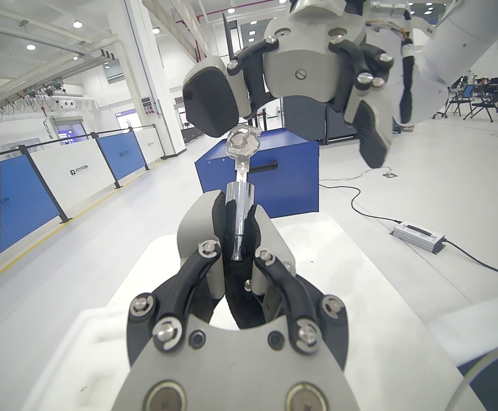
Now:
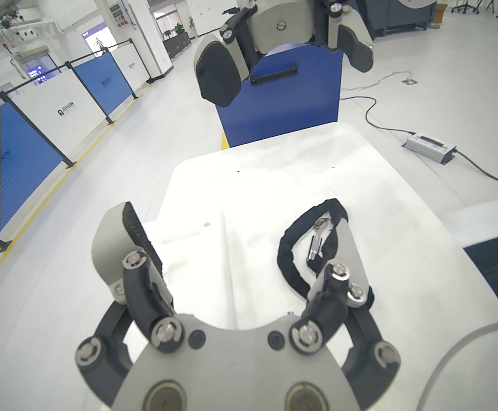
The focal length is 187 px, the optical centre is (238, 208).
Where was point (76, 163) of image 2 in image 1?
[71, 219]
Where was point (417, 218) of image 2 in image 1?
[409, 338]
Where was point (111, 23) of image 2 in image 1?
[140, 110]
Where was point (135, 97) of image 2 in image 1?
[147, 169]
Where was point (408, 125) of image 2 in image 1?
[393, 214]
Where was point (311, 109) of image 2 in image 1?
[292, 198]
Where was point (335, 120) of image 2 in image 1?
[316, 210]
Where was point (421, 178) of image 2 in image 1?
[414, 269]
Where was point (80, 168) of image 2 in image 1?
[74, 224]
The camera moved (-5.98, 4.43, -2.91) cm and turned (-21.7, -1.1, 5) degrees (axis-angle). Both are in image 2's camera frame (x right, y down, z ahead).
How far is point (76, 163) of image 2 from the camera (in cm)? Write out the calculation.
Match in image 1: (71, 219)
Lens distortion: too large to triangulate
Depth by eye ≈ 280.8 cm
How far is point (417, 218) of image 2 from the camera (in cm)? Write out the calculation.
Match in image 1: (409, 338)
Lens distortion: too large to triangulate
Depth by eye ≈ 31.8 cm
